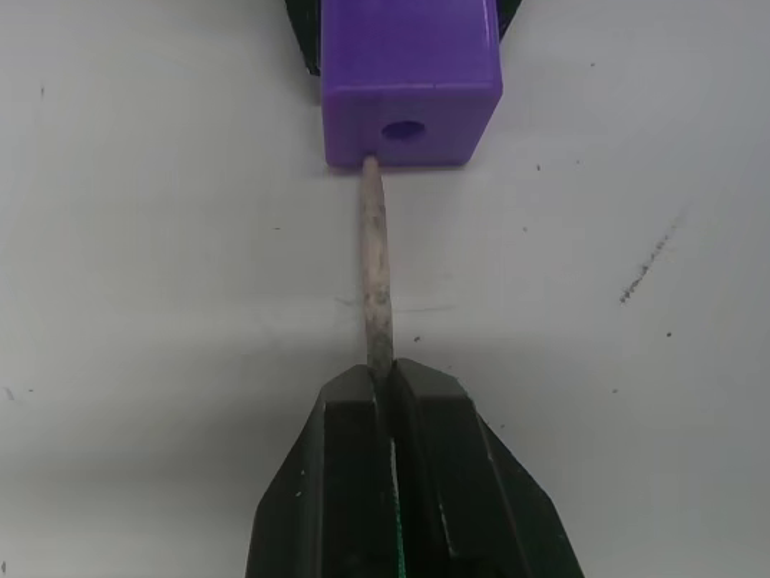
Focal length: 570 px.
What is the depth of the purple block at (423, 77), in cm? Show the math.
Actual size ≈ 2.8 cm
Edges: (321, 77), (501, 77)
Apparent size = 501 - 321 = 180 px
Distance = focal length * actual size / apparent size = 570 * 2.8 / 180 = 8.9 cm
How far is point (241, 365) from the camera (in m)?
0.109
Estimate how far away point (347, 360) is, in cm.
10.7
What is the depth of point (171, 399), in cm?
10.9
